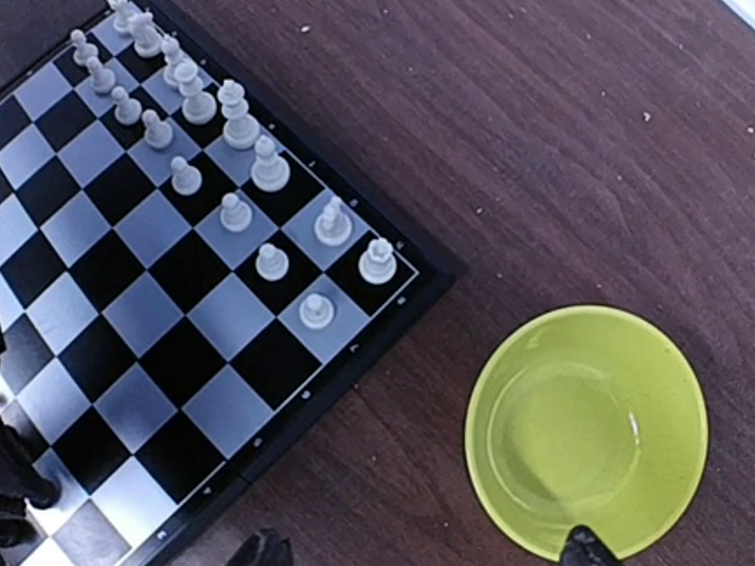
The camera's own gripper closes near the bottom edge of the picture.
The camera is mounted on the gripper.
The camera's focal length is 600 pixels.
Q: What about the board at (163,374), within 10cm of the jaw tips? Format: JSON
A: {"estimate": false}
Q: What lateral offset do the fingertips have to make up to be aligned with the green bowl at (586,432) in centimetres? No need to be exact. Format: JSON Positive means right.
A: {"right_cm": 8}
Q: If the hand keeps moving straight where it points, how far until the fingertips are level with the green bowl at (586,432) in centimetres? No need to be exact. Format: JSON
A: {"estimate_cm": 15}
